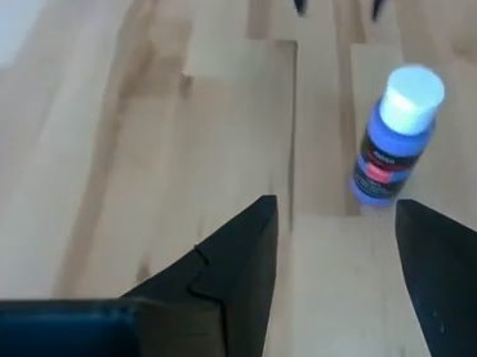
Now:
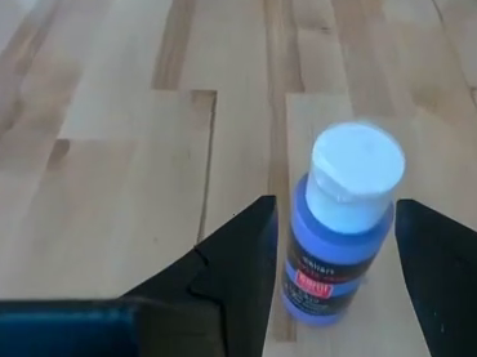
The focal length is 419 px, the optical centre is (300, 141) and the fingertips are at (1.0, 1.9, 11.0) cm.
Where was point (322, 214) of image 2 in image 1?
[389, 120]
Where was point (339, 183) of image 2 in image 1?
[403, 100]
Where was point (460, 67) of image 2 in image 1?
out of view
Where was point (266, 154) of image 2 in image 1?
[336, 91]
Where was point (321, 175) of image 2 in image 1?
[392, 95]
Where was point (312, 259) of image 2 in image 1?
[379, 152]
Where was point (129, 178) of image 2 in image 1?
[238, 106]
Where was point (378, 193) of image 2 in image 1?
[427, 108]
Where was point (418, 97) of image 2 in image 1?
[457, 48]
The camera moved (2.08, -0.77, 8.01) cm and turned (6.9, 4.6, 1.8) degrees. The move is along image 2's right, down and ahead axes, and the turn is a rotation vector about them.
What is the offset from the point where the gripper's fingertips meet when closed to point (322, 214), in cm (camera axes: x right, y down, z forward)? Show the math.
Match in image 1: (389, 120)
Lens distortion: small
Without the rotation = (389, 120) rotated by (-6.9, -4.6, -1.8) degrees = (354, 168)
Shift in y = 168 - 214 = -46 px
Pixels from centre = 168 - 141 = 27 px
Depth = (focal length * move down - pixels from centre * move ahead) / shift = (419 * (-0.77) - 27 * 8.01) / (-46) = (-322.63 - 216.27) / (-46) = -538.9 / (-46) = 11.7 cm
Right of the camera = (x - centre x) * depth / focal length = (322 - 300) * 11.7 / 419 = 0.6 cm
Down from the camera = (y - centre y) * depth / focal length = (214 - 141) * 11.7 / 419 = 2.0 cm
Offset = (right, down, depth) - fingertips = (0.6, 2.0, 11.7) - (1.0, 1.9, 11.0) = (-0.4, 0.1, 0.7) cm
If I closed now, would that point be between the fingertips? maybe
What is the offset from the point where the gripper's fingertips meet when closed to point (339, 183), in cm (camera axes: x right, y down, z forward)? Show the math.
Match in image 1: (403, 100)
Lens distortion: small
Without the rotation = (403, 100) rotated by (-6.9, -4.6, -1.8) degrees = (367, 148)
Shift in y = 148 - 183 = -35 px
Pixels from centre = 148 - 141 = 7 px
Depth = (focal length * move down - pixels from centre * move ahead) / shift = (419 * (-0.77) - 7 * 8.01) / (-35) = (-322.63 - 56.07) / (-35) = -378.7 / (-35) = 10.8 cm
Right of the camera = (x - centre x) * depth / focal length = (339 - 300) * 10.8 / 419 = 1.0 cm
Down from the camera = (y - centre y) * depth / focal length = (183 - 141) * 10.8 / 419 = 1.1 cm
Offset = (right, down, depth) - fingertips = (1.0, 1.1, 10.8) - (1.0, 1.9, 11.0) = (0.0, -0.8, -0.2) cm
If I closed now, would that point be between the fingertips? yes
